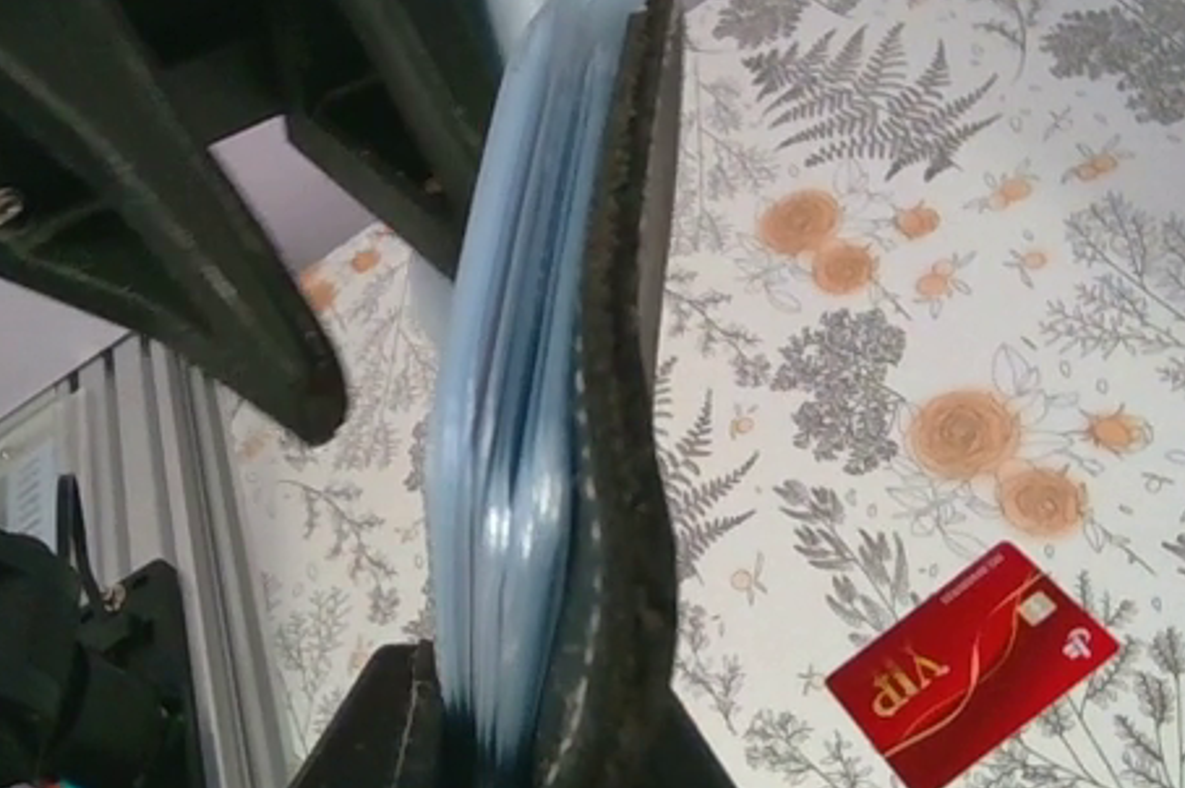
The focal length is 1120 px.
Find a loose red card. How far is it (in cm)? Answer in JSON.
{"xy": [972, 669], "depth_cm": 38.8}
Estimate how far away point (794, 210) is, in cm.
55.8
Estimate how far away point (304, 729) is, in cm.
50.7
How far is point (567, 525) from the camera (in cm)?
6.4
